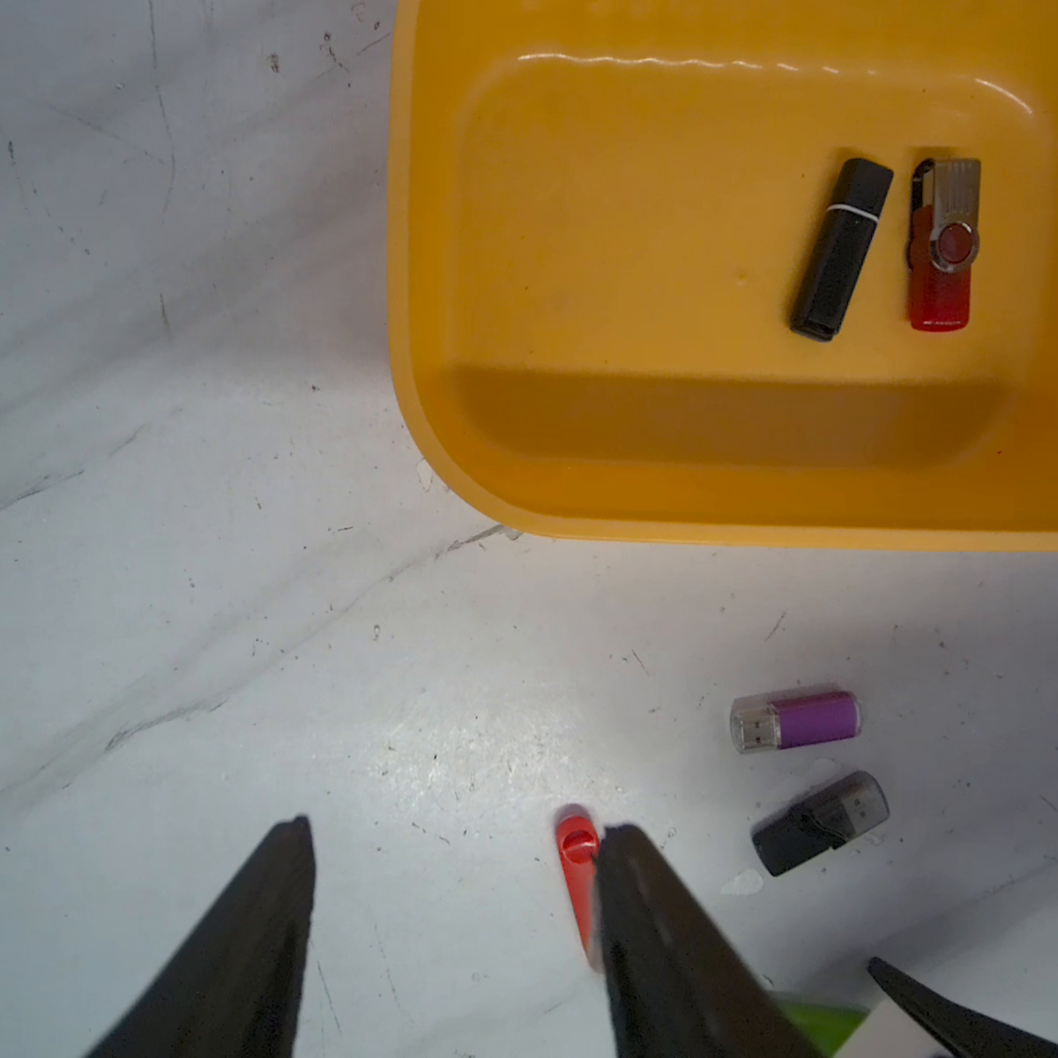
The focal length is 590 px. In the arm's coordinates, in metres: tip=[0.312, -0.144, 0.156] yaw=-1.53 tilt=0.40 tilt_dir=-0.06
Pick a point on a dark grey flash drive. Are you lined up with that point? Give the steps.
Dark grey flash drive: pixel (862, 185)
Going straight down, the gripper lands at: (452, 632)
Error right in the picture ≈ 0.142 m
Error up in the picture ≈ 0.150 m
Picture right, in the arm's axes = (cos(yaw), sin(yaw)) = (cos(-1.53), sin(-1.53)) = (0.041, -0.999)
Picture up, in the arm's axes = (-sin(yaw), cos(yaw)) = (0.999, 0.041)
Move = error right × picture right + error up × picture up = 0.142 × (0.041, -0.999) + 0.150 × (0.999, 0.041) = (0.156, -0.136) m
Goal = tip + move = (0.312, -0.144) + (0.156, -0.136) = (0.468, -0.280) m
Length of the move = √(0.156² + (-0.136)²) = 0.207 m
Lined up (within 0.02 m)? 0.207 ≥ 0.02, so no
